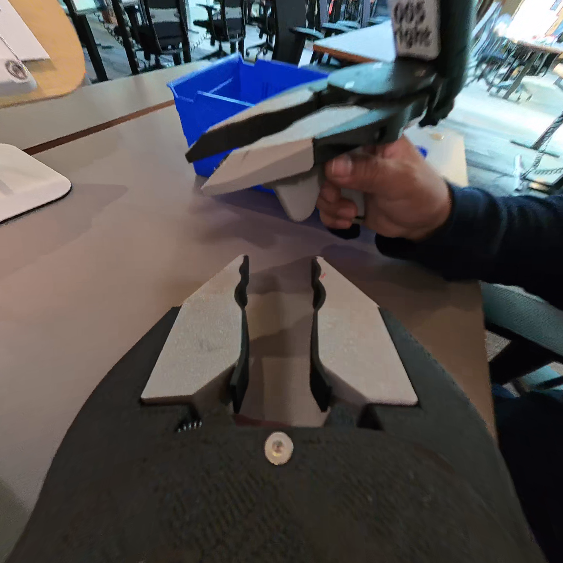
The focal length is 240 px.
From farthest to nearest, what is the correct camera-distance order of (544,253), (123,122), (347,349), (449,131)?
(449,131), (123,122), (544,253), (347,349)

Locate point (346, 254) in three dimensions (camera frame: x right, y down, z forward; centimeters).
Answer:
(7.5, -3.2, 28.1)

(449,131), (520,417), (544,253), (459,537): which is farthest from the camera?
(449,131)

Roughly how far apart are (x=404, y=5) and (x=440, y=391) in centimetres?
20.7

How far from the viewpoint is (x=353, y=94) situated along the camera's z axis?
14.9 centimetres

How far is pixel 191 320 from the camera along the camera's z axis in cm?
8.7

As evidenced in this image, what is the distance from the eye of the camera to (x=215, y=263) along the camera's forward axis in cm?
24.7

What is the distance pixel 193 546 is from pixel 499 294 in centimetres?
47.6

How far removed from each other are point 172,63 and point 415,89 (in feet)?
12.676

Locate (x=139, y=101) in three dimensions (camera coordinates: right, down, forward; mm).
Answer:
(-281, -354, 471)

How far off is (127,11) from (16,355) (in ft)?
10.365

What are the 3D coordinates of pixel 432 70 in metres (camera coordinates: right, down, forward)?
(0.091, -0.128, 0.146)

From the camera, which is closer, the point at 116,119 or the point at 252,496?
the point at 252,496

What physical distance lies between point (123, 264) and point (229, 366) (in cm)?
21.5

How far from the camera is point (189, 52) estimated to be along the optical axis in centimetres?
256.1

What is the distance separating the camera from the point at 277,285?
241mm

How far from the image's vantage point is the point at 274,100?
0.574 feet

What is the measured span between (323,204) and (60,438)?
0.242 metres

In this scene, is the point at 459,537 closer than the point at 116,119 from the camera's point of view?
Yes

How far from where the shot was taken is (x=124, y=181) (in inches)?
12.21

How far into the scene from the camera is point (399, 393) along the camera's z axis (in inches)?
2.53

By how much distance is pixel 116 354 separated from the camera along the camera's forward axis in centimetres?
18.1
